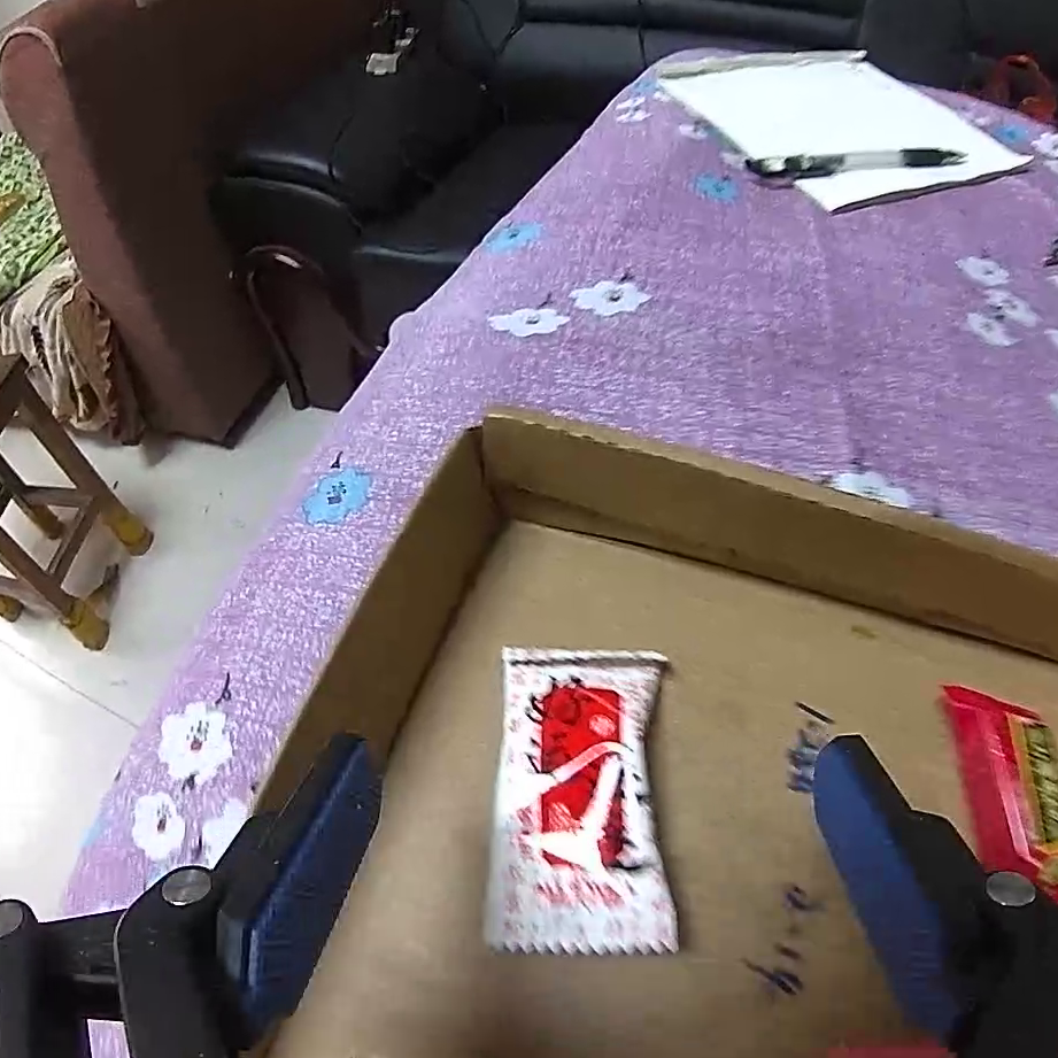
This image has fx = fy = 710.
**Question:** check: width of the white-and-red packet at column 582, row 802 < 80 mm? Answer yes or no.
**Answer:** Yes

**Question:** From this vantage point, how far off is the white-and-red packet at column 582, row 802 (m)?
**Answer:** 0.145 m

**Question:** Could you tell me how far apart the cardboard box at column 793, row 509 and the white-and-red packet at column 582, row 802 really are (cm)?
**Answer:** 8.4 cm

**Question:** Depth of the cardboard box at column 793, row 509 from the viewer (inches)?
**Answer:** 6.5 in

